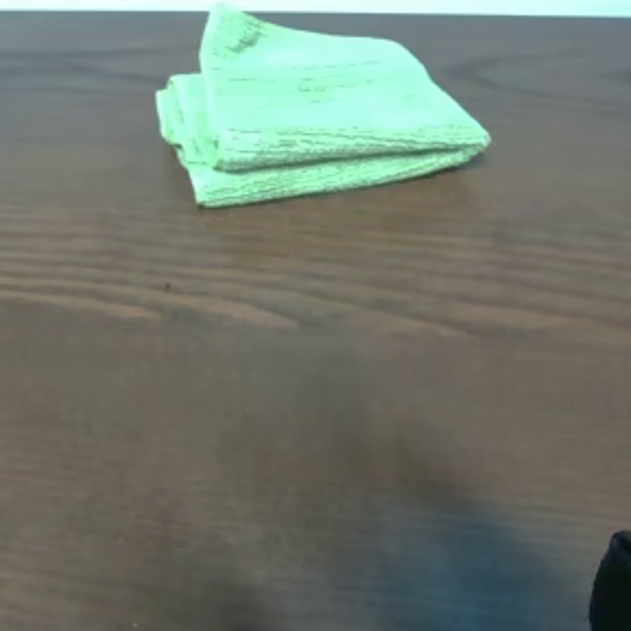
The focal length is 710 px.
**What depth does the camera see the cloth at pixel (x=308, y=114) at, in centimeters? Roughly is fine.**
about 37cm

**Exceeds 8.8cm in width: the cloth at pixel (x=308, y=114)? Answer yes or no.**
yes

